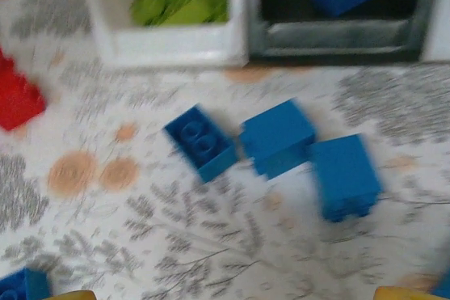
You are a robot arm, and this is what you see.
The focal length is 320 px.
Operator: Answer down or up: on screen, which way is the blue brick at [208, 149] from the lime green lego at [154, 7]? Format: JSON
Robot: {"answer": "down"}
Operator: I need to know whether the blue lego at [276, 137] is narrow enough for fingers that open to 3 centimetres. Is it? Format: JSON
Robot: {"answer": false}
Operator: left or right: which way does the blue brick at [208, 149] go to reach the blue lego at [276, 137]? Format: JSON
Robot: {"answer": "right"}
